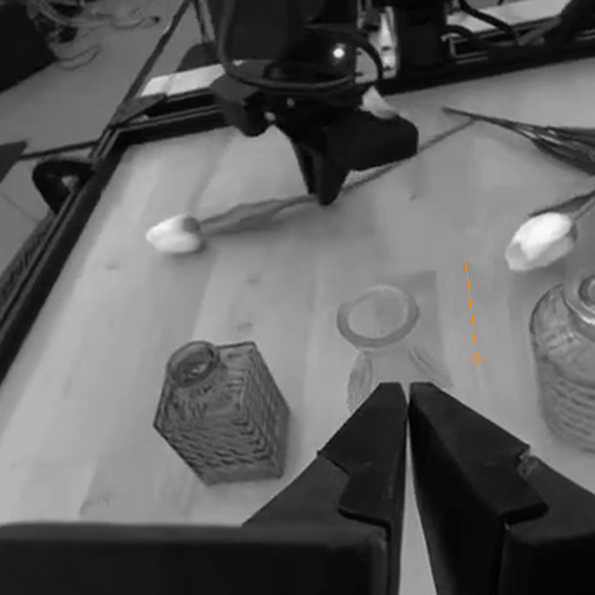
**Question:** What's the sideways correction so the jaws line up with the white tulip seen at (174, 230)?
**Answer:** Seen from the wrist camera, the white tulip seen at (174, 230) is offset from the fingertips by 0.165 m to the left.

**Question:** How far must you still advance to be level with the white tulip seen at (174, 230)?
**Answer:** The gripper's remaining advance to be level with the white tulip seen at (174, 230) is 0.372 m.

